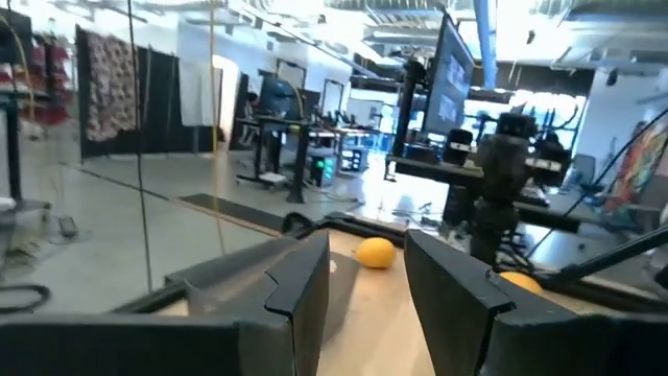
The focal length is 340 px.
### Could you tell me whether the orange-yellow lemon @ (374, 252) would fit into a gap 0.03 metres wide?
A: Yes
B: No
B: No

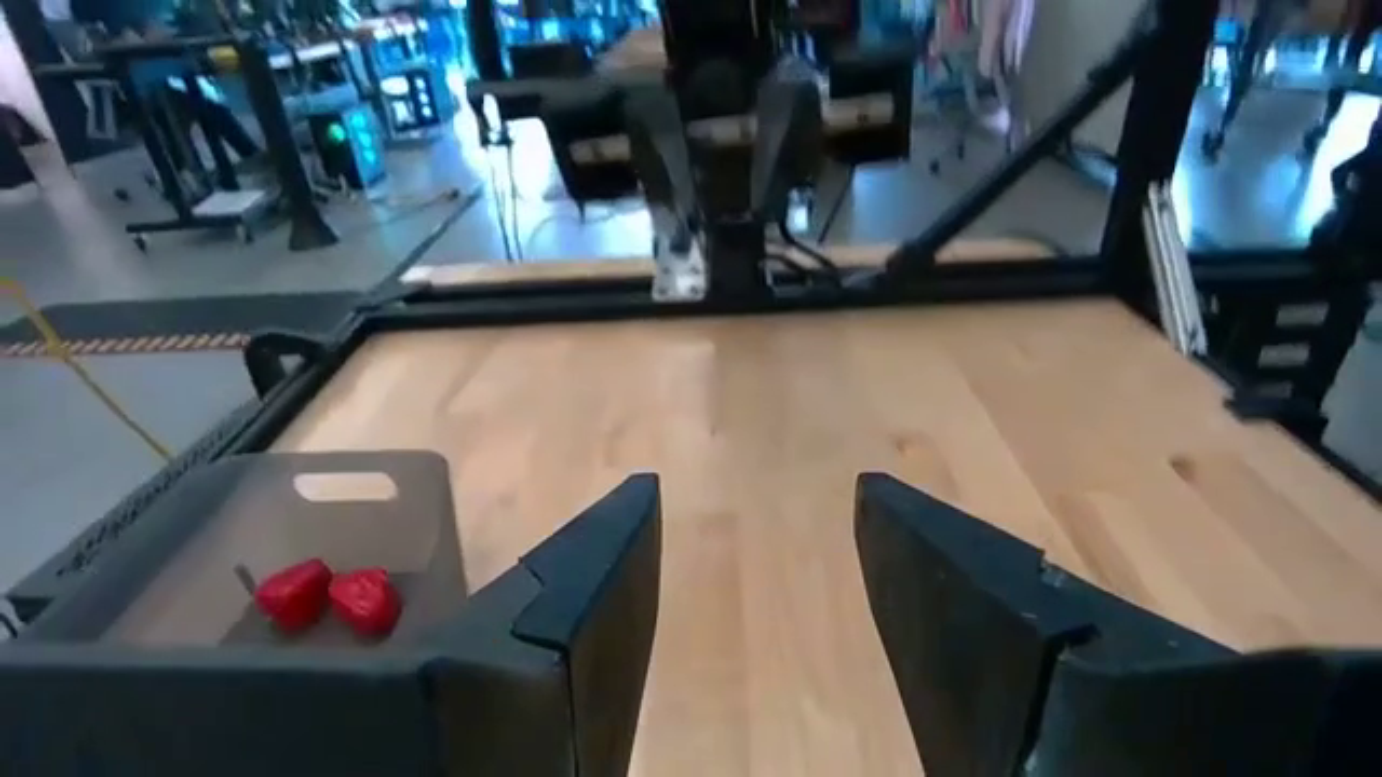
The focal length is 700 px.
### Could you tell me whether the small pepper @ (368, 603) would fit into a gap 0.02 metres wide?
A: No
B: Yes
A: No

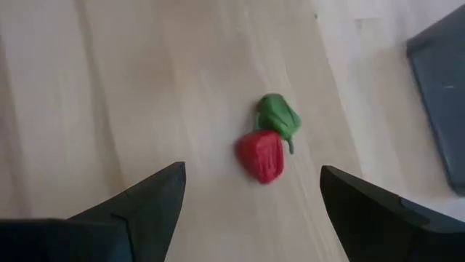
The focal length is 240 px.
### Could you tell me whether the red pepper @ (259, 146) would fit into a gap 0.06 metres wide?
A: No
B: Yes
B: Yes

